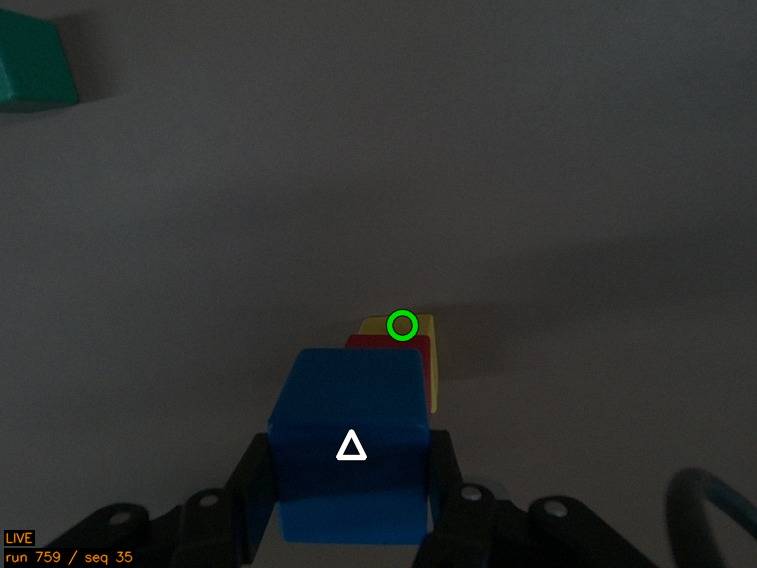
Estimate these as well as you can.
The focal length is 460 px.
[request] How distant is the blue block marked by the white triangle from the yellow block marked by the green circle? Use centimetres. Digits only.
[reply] 17.2
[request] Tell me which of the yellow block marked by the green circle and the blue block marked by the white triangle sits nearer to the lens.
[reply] blue block
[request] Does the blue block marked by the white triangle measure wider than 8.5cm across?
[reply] no
